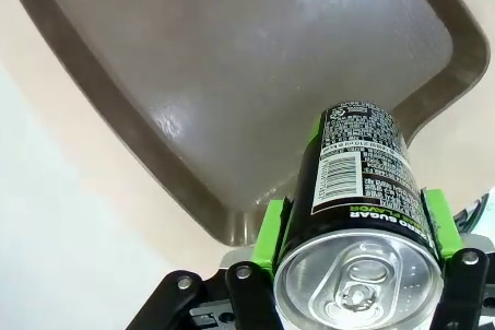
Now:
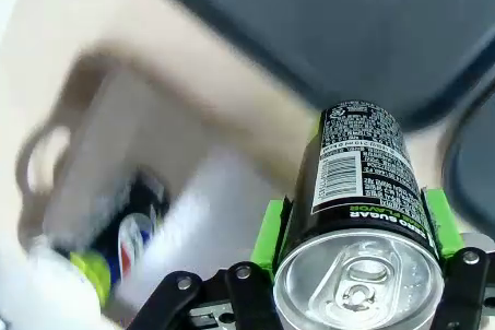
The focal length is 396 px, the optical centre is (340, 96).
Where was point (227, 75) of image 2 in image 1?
out of view
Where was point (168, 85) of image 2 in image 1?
out of view
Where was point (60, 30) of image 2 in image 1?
out of view
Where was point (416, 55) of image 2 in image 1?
out of view
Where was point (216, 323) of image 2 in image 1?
on the gripper
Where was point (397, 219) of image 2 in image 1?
on the gripper
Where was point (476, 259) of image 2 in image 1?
on the gripper
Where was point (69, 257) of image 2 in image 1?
out of view
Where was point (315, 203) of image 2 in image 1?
on the gripper
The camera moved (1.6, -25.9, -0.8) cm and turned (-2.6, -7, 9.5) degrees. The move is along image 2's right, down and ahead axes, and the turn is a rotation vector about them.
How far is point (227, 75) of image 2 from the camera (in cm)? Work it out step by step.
Same point in image 1: out of view, so can't triangulate
Estimated depth ≈ 24.6 cm
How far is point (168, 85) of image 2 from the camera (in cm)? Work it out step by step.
Same point in image 1: out of view, so can't triangulate
Estimated depth ≈ 25.0 cm
